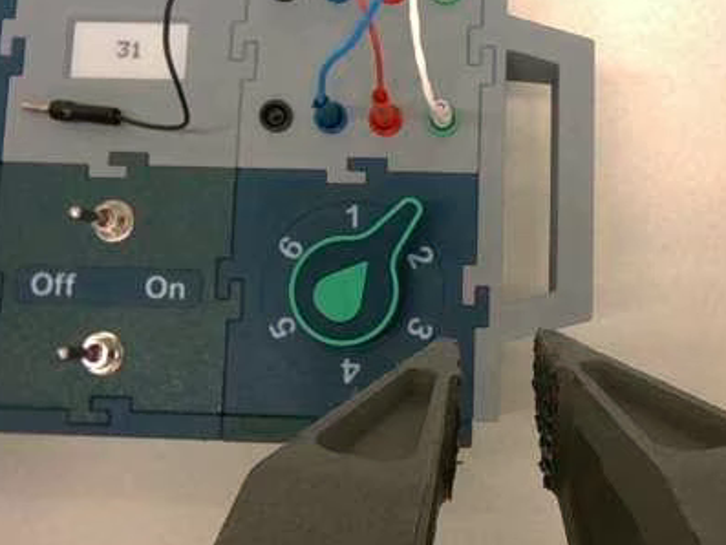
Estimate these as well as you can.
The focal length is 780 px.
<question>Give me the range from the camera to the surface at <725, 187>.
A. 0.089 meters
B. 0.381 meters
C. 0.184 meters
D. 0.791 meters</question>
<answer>B</answer>
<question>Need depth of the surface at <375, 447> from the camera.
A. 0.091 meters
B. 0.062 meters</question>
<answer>A</answer>
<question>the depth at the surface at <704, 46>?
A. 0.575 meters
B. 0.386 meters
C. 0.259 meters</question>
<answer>B</answer>
